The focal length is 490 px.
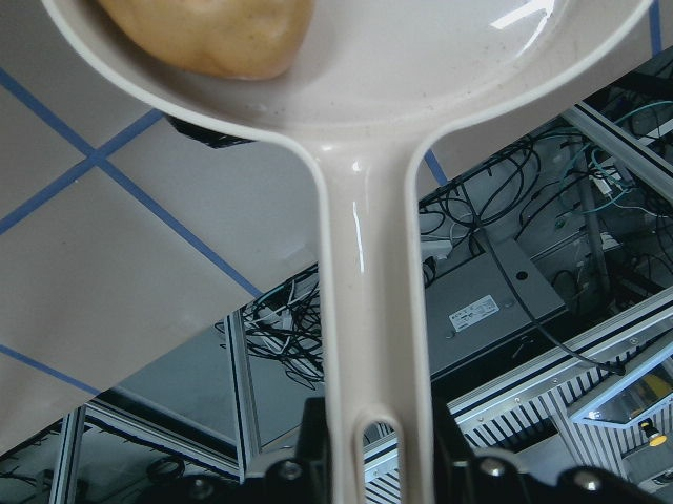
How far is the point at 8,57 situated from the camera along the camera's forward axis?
36.1 cm

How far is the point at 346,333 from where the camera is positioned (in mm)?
143

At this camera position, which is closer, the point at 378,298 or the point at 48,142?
the point at 378,298

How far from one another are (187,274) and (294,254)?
0.406 feet

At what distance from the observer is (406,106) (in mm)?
175

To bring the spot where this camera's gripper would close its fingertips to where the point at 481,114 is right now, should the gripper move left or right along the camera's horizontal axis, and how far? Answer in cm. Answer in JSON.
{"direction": "right", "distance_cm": 3.0}

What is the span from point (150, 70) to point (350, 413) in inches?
5.23

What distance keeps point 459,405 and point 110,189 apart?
63.0cm

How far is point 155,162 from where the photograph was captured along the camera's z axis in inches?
17.85

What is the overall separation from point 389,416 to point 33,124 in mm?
402

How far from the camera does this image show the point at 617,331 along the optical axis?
0.745 meters

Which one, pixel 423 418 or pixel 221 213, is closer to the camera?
pixel 423 418

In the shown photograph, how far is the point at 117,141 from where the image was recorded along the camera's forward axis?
1.406ft

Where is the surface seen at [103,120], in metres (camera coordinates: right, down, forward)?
(-0.198, -0.111, 0.412)

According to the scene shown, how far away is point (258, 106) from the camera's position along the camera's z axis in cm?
17.7

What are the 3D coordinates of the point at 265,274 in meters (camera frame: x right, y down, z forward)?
(-0.088, 0.027, 0.587)

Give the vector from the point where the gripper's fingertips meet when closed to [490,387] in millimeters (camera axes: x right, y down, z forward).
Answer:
(242, 170, 657)

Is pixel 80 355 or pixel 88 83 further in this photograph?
pixel 80 355

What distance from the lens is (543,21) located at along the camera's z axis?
171mm

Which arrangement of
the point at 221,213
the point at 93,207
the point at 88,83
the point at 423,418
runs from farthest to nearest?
the point at 221,213, the point at 93,207, the point at 88,83, the point at 423,418

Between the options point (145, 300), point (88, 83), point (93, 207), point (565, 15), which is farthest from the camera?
point (145, 300)

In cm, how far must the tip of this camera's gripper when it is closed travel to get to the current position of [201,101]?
12.7

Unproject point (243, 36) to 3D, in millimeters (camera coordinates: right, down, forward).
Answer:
(-31, -70, 158)

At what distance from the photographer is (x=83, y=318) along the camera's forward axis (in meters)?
0.560

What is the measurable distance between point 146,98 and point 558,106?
47.7 cm

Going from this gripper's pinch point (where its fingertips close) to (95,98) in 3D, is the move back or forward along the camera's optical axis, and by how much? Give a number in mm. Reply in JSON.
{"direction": "forward", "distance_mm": 238}

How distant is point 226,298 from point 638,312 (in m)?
0.613
